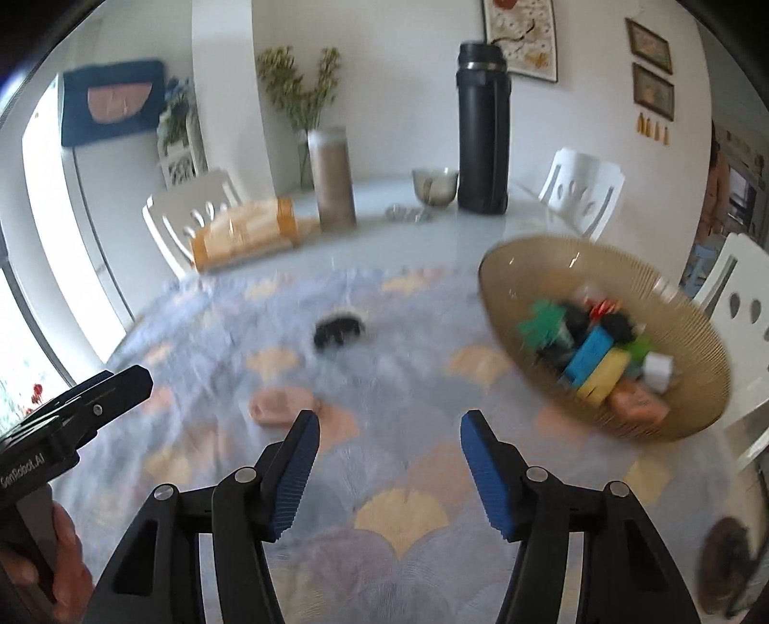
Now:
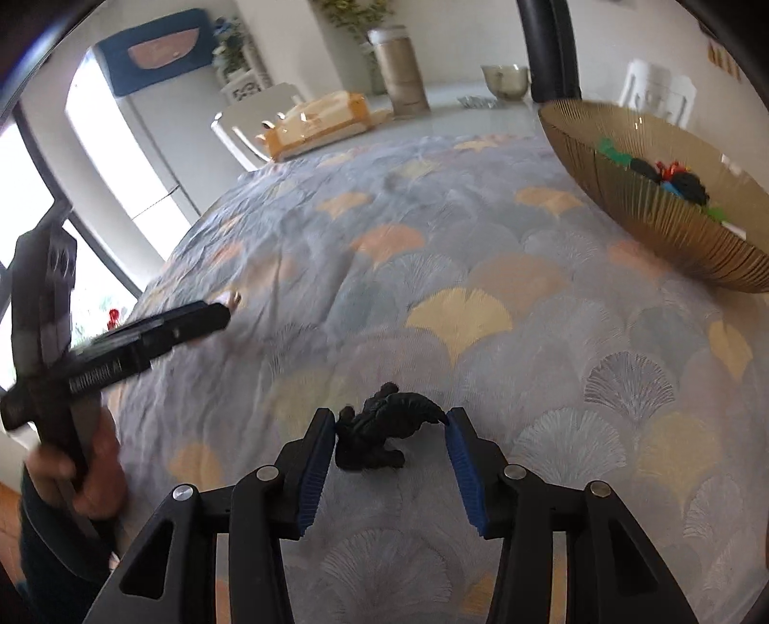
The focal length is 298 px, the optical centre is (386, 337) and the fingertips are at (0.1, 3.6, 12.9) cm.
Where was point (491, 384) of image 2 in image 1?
[434, 573]
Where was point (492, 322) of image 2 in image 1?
[430, 520]
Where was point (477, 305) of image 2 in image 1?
[415, 505]
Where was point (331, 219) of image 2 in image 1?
[263, 383]
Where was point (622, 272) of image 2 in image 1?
[546, 444]
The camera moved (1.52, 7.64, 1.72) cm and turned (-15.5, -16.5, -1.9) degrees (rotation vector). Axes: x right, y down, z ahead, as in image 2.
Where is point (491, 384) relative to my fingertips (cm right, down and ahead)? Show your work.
In image 1: (434, 573)
Lens distortion: too large to triangulate
Depth by eye ≈ 12.9 cm
Right of the camera ≈ 4.8 cm
Down from the camera ≈ 2.1 cm
From the fingertips = (right, down, depth) - fingertips = (4.8, 2.1, 12.9) - (0.1, 3.6, 12.9) = (4.7, -1.5, 0.0) cm
Between the fingers? maybe
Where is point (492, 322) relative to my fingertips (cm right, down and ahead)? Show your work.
In image 1: (430, 520)
Lens distortion: too large to triangulate
Depth by eye ≈ 14.7 cm
Right of the camera ≈ 5.5 cm
Down from the camera ≈ -0.8 cm
From the fingertips = (right, down, depth) - fingertips = (5.5, -0.8, 14.7) - (0.1, 3.6, 12.9) = (5.4, -4.4, 1.8) cm
Between the fingers? no
